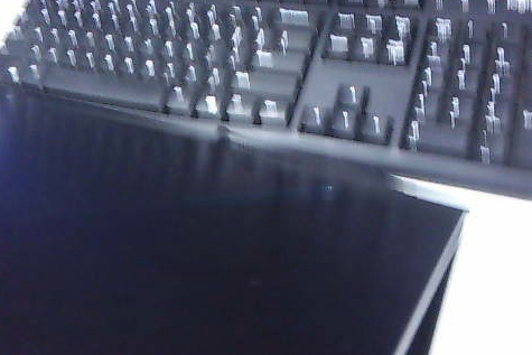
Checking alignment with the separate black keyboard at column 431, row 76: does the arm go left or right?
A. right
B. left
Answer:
A.
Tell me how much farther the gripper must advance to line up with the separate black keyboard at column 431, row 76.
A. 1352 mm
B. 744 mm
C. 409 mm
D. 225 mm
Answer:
D.
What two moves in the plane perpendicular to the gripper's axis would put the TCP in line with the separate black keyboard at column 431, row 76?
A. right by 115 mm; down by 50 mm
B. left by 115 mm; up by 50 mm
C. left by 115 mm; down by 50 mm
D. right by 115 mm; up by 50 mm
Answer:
A.
